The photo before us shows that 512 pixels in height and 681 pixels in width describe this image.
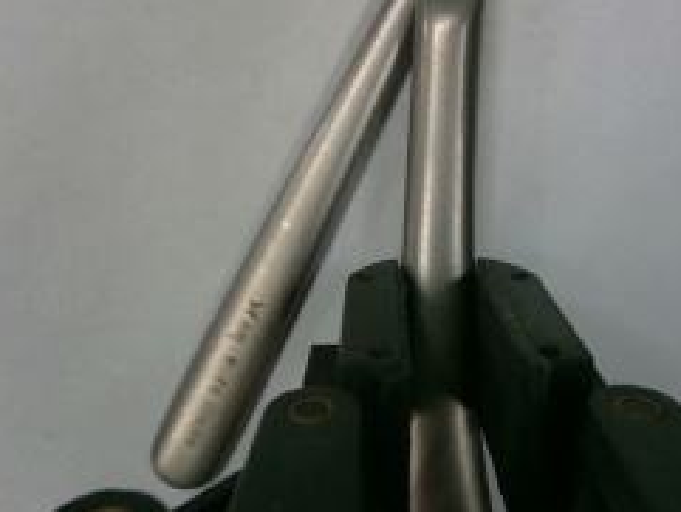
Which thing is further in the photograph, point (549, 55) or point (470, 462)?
point (549, 55)

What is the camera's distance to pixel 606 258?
112mm

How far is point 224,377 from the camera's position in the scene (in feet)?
0.376

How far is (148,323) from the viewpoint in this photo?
117 mm

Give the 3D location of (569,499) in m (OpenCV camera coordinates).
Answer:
(0.026, 0.028, 0.068)

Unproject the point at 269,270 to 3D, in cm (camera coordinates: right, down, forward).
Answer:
(-1.3, 0.3, 11.4)

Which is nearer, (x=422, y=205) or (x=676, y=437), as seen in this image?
(x=676, y=437)

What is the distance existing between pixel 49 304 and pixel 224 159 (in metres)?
0.042

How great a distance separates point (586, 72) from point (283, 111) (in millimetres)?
56

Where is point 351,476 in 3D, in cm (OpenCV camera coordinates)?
(0.1, 2.0, 5.6)

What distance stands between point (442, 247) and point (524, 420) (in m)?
0.034

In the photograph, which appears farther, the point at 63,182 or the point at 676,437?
the point at 63,182

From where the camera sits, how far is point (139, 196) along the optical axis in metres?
0.116

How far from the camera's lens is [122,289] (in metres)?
0.117

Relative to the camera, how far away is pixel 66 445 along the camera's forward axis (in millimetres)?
119

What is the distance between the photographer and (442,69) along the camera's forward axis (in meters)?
0.096

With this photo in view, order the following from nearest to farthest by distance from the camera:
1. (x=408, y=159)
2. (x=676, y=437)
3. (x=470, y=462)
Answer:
(x=676, y=437) → (x=470, y=462) → (x=408, y=159)

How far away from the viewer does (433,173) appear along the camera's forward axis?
9.8cm

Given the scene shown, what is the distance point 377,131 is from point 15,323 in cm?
7.6

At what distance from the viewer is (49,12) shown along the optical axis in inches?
4.56

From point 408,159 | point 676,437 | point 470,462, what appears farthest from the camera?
point 408,159

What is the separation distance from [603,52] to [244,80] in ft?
0.217

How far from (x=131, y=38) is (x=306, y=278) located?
0.054 meters
